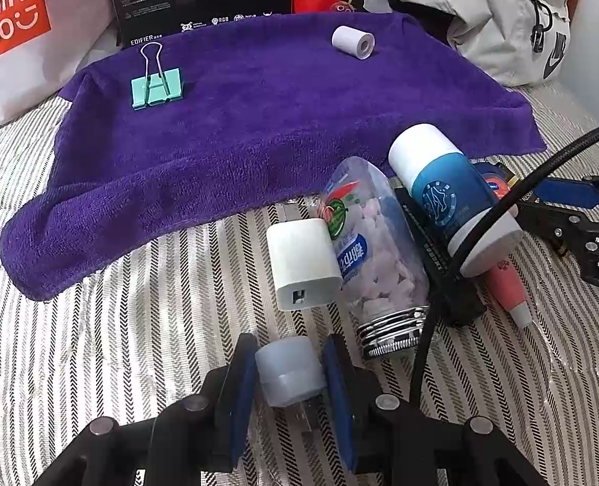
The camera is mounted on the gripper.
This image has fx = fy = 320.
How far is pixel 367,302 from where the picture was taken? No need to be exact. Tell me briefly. The depth of pixel 367,302 is 11 cm.
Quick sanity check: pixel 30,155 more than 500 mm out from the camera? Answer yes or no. no
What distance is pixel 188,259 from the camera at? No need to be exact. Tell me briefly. Pixel 188,259 sits 15 cm from the camera.
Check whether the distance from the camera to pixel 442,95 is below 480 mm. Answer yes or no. yes
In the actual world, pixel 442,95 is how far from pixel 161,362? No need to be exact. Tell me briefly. From pixel 442,95 to pixel 161,362 it is 29 cm.
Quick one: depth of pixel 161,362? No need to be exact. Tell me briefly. Pixel 161,362 is at a depth of 12 cm.
